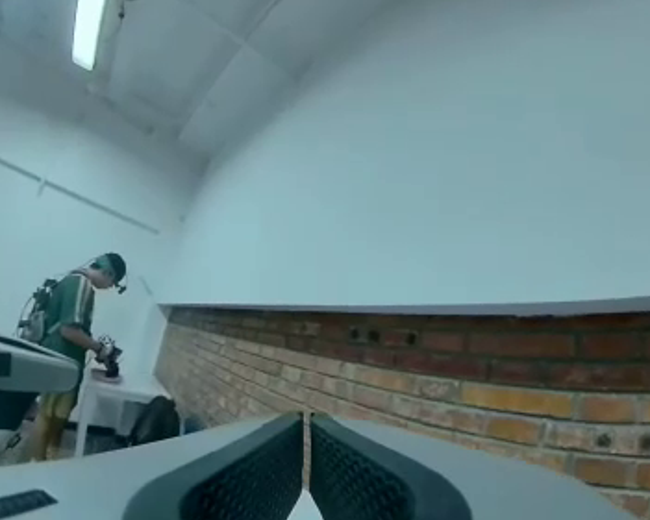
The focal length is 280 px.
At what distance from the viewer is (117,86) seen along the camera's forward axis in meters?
2.078

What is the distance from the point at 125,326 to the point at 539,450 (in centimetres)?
296.3

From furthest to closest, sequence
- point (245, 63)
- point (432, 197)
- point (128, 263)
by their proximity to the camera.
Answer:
point (128, 263) → point (245, 63) → point (432, 197)

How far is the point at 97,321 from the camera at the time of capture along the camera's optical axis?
2.082 meters

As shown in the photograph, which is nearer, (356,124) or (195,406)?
(356,124)

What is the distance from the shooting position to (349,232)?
33.14 inches

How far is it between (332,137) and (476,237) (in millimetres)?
812

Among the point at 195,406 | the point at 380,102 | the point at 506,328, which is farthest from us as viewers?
the point at 195,406

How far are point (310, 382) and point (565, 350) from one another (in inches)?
28.87

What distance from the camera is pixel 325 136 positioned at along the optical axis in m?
1.194

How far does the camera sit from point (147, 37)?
163.5 cm

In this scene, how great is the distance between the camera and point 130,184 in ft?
8.008

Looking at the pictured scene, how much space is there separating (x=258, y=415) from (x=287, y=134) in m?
1.449

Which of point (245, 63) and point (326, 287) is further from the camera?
point (245, 63)

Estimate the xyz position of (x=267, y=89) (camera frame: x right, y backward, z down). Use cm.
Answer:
(-45.5, -204.0, -137.6)

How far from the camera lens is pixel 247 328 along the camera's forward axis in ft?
4.319

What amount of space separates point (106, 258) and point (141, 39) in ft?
5.758

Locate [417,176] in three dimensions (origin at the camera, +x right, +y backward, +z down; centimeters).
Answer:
(25.3, -73.2, -22.9)

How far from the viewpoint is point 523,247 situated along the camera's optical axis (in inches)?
18.64

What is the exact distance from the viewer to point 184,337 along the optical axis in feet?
6.390

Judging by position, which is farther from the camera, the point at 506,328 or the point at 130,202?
the point at 130,202

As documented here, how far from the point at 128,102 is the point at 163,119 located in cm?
40.9

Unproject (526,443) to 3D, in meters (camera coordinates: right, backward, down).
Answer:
(0.398, -0.416, 0.354)
